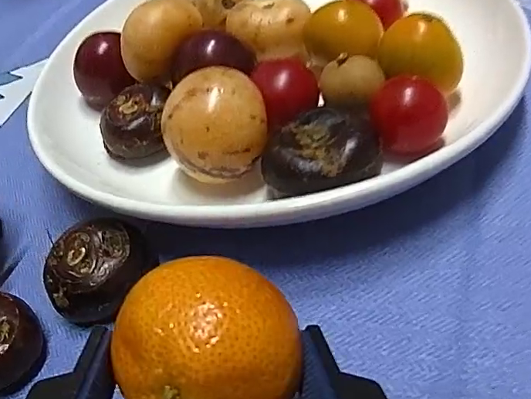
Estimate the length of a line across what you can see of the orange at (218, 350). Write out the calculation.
Actual span ≈ 4.5 cm
Endpoints: (110, 350), (300, 350)
Apparent span = 300 − 110 = 190 px
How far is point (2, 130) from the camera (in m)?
0.30
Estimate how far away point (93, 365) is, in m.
0.10
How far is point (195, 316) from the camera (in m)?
0.10
